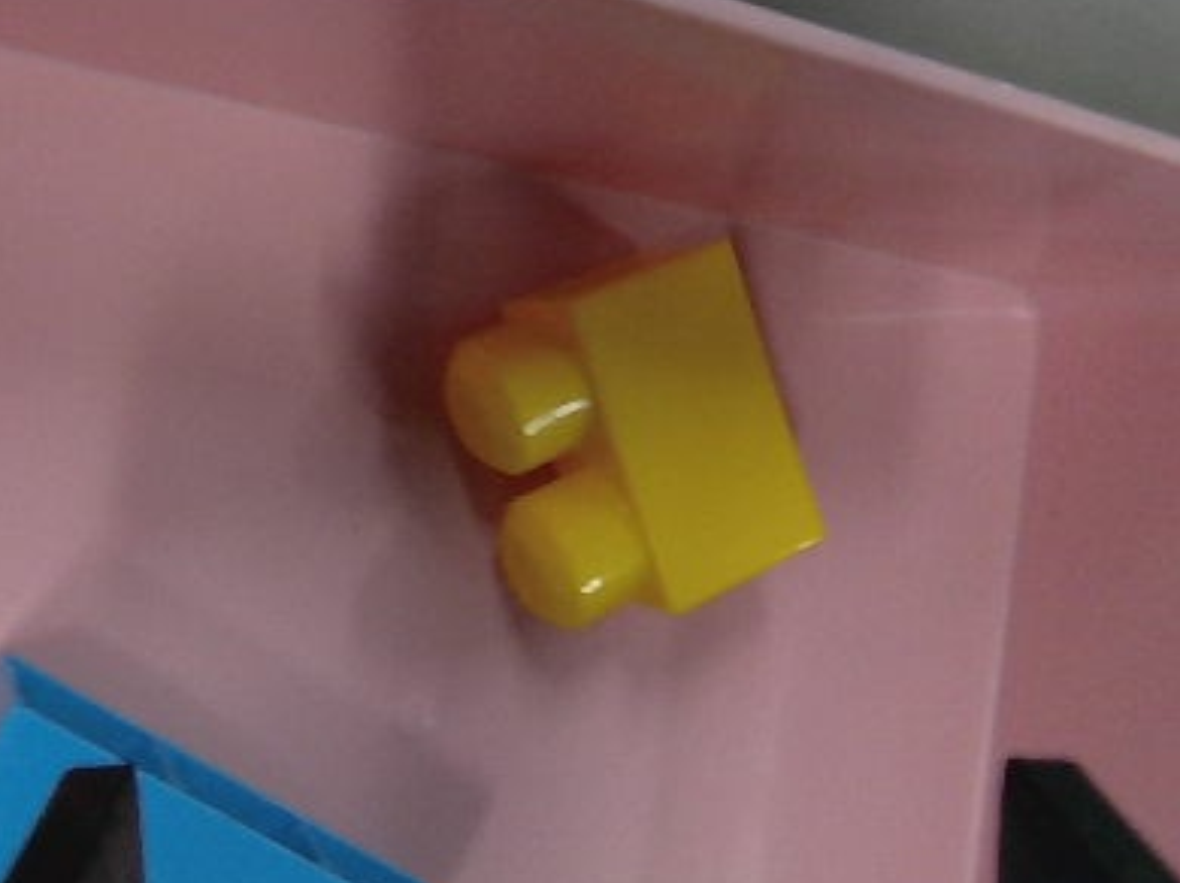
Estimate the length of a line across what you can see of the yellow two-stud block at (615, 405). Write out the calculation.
True size ≈ 6.8 cm
Edge pixels: (575, 282), (682, 609)
Size in pixels = √((682 − 575)² + (609 − 282)²) = 344 px
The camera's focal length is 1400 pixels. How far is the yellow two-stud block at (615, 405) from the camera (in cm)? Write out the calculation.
Distance = focal length × true size / size in pixels = 1400 × 6.8 / 344 = 27.7 cm
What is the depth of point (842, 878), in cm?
32.0
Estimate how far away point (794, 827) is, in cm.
31.5
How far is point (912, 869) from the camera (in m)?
0.33
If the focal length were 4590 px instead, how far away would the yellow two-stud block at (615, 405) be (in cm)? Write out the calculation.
Distance = focal length × true size / size in pixels = 4590 × 6.8 / 344 = 90.7 cm
